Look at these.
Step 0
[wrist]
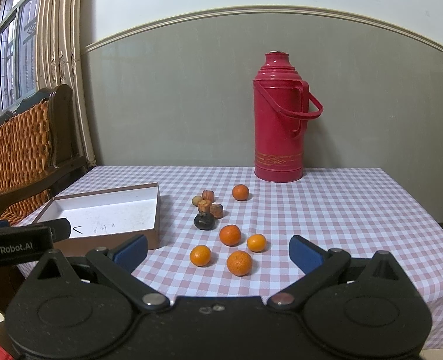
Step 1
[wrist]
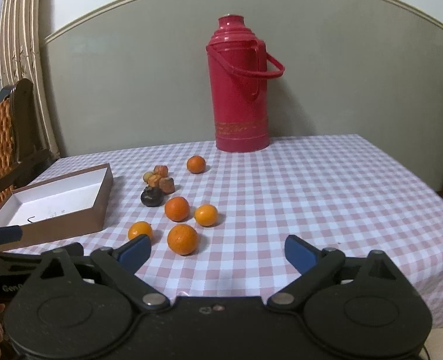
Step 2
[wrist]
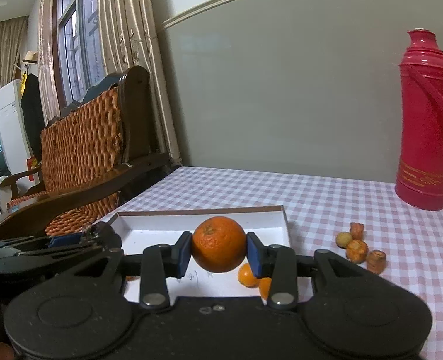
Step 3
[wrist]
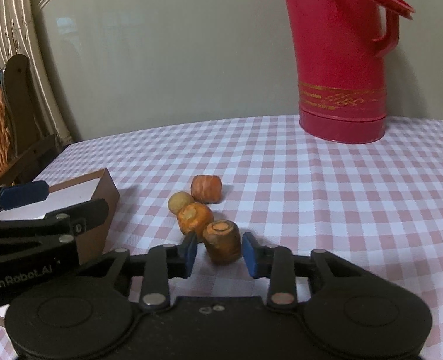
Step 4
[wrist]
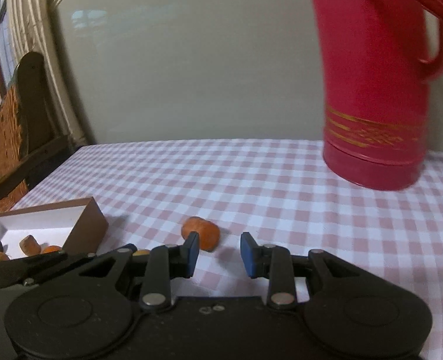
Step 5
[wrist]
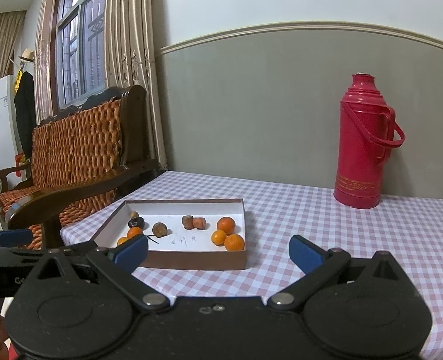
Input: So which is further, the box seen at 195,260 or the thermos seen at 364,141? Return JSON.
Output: {"estimate": "thermos"}
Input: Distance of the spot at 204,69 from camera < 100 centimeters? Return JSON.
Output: {"estimate": true}
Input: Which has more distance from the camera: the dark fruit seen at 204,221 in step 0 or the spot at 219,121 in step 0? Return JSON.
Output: {"estimate": "spot at 219,121 in step 0"}
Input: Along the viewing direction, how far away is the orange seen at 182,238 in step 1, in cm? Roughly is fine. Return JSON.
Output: {"estimate_cm": 25}
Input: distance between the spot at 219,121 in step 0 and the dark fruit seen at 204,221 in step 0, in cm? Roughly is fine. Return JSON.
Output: {"estimate_cm": 42}
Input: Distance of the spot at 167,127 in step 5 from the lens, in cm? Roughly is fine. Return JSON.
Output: {"estimate_cm": 95}
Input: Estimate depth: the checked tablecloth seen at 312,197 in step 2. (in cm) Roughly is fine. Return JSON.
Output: {"estimate_cm": 45}
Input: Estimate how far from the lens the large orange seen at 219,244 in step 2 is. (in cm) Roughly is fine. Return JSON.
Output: {"estimate_cm": 12}
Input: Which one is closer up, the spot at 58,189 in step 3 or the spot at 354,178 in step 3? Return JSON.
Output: {"estimate": "spot at 354,178 in step 3"}
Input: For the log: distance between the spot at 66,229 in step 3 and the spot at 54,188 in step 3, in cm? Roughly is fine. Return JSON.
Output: {"estimate_cm": 24}
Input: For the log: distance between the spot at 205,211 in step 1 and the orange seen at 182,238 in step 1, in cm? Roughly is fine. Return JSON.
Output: {"estimate_cm": 6}
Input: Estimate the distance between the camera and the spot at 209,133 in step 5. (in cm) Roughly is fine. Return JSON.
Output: {"estimate_cm": 85}
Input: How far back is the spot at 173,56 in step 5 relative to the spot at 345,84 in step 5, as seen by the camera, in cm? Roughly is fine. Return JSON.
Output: {"estimate_cm": 25}
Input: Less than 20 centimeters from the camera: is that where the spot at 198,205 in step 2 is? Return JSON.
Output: {"estimate": false}
